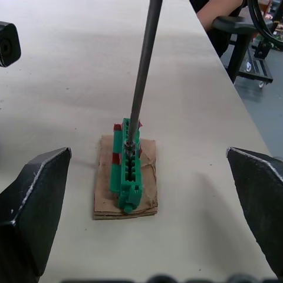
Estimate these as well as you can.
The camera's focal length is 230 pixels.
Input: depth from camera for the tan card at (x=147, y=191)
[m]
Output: 0.104 meters or so.
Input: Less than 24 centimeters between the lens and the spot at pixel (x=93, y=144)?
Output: Yes
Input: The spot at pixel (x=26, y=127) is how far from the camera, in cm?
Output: About 12.9 centimeters.
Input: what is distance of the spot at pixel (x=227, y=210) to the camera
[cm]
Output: 10.7 centimeters.
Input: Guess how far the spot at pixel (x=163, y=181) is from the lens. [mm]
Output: Estimated at 114 millimeters.
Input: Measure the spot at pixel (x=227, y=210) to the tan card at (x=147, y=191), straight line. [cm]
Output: I'd say 3.8 centimeters.
